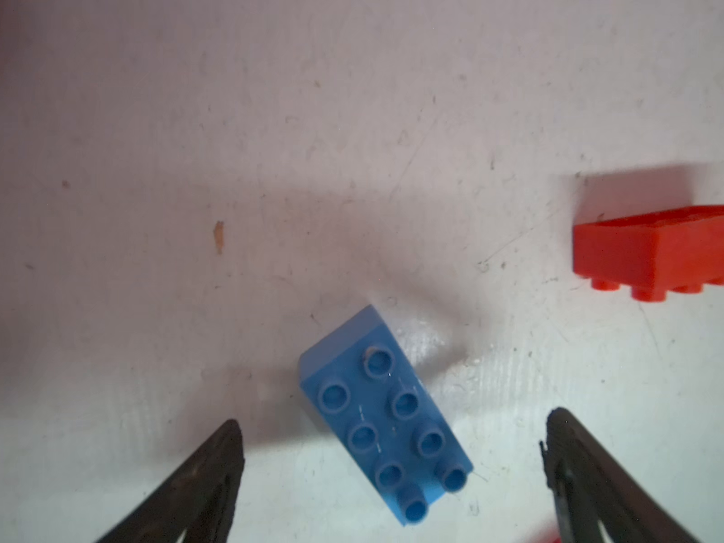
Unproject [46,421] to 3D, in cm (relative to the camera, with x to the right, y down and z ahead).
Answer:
(-9.8, 4.4, 9.7)

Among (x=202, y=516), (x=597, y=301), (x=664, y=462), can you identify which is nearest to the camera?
(x=202, y=516)

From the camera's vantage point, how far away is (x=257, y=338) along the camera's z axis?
10.5cm

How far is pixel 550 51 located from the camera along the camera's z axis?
10.5cm

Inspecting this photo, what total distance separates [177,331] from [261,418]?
40mm

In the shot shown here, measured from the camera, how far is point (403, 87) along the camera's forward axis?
0.099 meters

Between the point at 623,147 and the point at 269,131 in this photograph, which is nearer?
the point at 269,131

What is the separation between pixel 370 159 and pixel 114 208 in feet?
0.259

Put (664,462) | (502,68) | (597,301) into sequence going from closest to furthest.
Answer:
(502,68)
(597,301)
(664,462)

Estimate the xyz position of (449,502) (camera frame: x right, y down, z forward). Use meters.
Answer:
(0.037, 0.092, 0.130)

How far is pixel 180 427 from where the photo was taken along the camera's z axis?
105 mm

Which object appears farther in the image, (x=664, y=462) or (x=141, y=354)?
(x=664, y=462)

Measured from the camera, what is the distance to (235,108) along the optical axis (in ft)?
0.304

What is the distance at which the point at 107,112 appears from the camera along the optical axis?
8.8 cm

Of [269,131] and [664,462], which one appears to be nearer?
[269,131]

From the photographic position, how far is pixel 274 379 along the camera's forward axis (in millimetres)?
108

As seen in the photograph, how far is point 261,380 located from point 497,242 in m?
0.098

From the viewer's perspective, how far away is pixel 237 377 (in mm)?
106

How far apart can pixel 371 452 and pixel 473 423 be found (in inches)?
1.98

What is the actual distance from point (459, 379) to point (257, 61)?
0.126 metres

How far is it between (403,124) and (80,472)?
15.0 centimetres

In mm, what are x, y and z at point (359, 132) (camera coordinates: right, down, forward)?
(-1, -43, 99)

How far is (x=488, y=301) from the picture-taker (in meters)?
0.118
